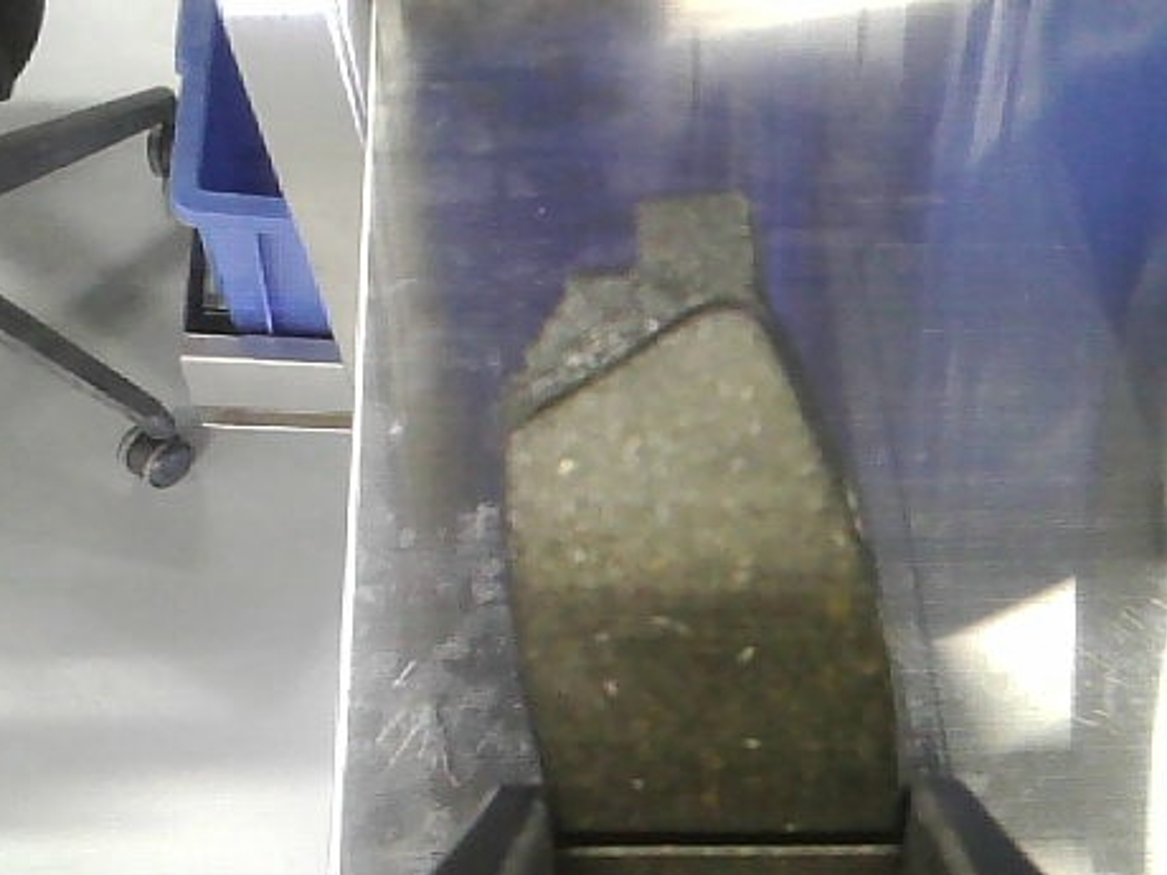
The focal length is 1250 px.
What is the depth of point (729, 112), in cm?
49.4
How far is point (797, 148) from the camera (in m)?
0.491
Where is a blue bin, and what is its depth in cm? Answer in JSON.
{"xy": [221, 178], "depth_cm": 86.5}
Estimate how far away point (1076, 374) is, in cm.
46.3
